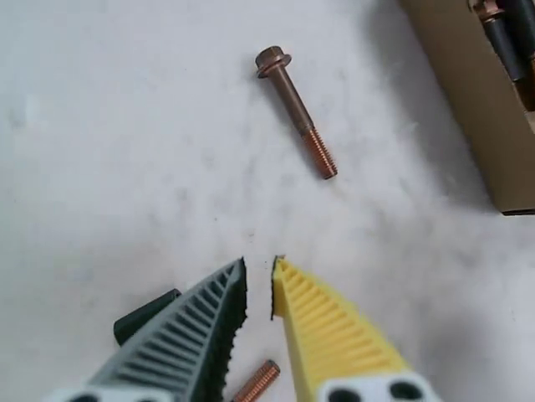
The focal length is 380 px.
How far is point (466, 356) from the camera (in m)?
0.20
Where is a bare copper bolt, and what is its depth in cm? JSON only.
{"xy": [272, 60], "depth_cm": 20.4}
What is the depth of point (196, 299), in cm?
10.5
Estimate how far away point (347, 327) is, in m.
0.09
